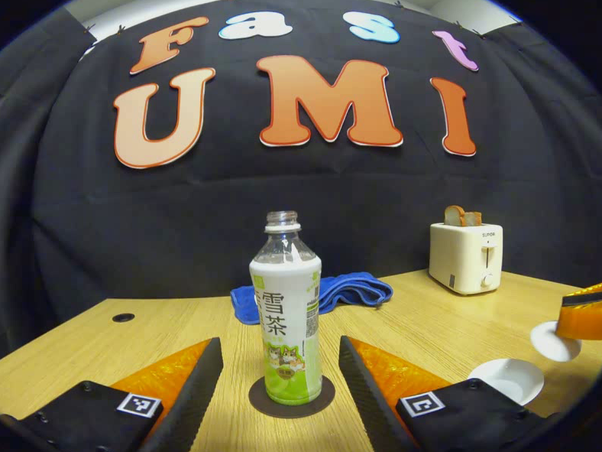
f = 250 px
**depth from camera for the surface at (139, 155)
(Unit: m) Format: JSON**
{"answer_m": 0.469}

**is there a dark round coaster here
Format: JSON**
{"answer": true}

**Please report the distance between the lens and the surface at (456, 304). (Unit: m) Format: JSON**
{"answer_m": 0.383}

